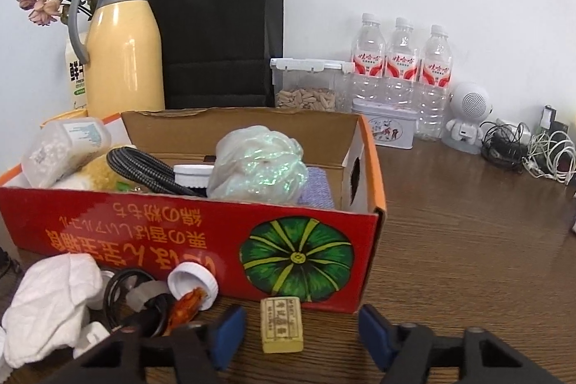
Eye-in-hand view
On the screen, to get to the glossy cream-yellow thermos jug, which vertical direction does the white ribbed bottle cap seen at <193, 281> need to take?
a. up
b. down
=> a.
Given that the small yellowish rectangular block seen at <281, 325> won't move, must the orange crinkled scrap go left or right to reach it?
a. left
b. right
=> b.
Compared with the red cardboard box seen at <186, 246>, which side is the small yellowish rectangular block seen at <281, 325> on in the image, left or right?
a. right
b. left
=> a.
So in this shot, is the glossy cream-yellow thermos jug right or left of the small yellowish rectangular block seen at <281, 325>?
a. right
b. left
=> b.
